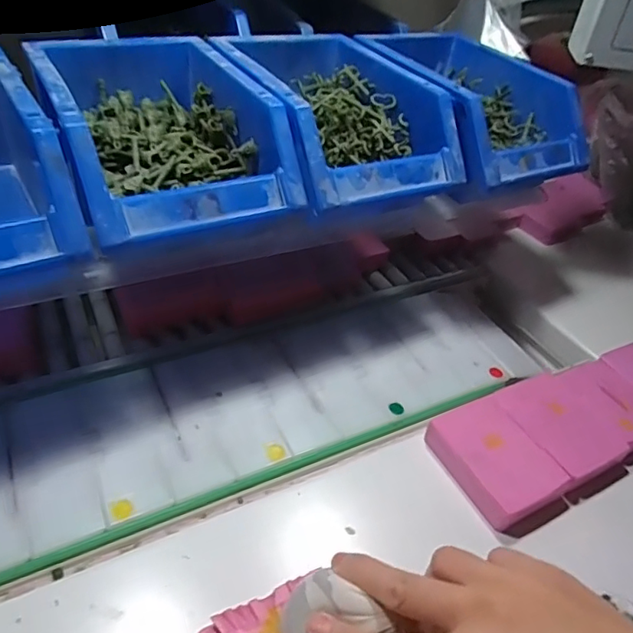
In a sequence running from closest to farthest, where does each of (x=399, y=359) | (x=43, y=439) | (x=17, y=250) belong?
(x=17, y=250), (x=43, y=439), (x=399, y=359)

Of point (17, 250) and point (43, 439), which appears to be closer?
point (17, 250)

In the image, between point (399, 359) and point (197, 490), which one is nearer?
point (197, 490)

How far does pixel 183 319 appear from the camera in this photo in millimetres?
436

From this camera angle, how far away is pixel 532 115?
450 millimetres

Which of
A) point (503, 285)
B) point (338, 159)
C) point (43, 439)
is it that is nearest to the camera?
point (43, 439)

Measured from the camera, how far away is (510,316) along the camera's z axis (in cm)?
51.3

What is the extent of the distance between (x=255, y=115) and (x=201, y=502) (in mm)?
239

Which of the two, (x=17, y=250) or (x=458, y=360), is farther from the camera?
(x=458, y=360)

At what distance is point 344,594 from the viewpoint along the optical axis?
245 mm

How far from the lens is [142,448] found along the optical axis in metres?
0.334

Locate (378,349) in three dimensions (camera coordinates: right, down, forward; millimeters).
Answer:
(49, 26, 424)

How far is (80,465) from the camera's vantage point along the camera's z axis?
321mm

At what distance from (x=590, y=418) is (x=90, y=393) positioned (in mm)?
352

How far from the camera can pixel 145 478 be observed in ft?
1.046

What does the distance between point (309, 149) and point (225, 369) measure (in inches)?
6.65

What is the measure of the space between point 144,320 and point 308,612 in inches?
10.33

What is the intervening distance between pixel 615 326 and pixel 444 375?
0.190 metres

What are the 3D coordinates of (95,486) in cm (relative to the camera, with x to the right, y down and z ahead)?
(-13.0, 10.0, 31.1)

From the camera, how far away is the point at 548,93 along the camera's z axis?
43.9 cm

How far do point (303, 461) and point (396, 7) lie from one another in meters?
0.773

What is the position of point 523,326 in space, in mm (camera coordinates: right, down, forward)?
(197, 9, 504)

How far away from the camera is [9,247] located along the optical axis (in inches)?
9.84
